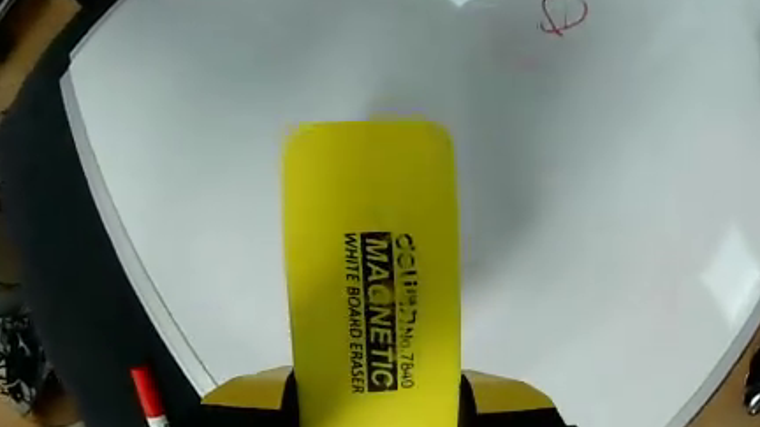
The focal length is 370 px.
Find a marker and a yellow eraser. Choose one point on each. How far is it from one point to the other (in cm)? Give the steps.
Marker: at (145, 385), depth ≈ 20.3 cm
Yellow eraser: at (372, 213), depth ≈ 9.3 cm
Gap across the image ≈ 20.3 cm
Depth gap = 20.3 − 9.3 = 11.0 cm
Straight-line distance = √(gap across the image² + depth gap²) = √(20.3² + 11.0²) = 23.1 cm
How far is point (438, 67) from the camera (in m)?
0.210
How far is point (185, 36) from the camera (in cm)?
23.8
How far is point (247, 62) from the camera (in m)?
0.226
